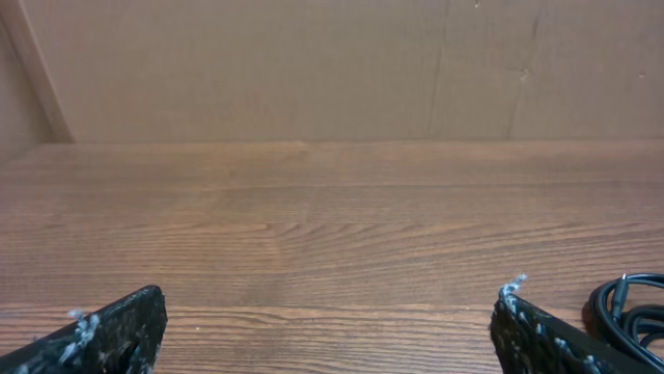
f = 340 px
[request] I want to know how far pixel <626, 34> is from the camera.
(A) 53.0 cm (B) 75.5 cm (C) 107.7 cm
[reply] A
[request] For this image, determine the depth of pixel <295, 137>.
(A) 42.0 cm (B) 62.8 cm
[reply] B
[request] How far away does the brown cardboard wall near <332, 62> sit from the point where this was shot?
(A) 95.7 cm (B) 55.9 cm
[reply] B
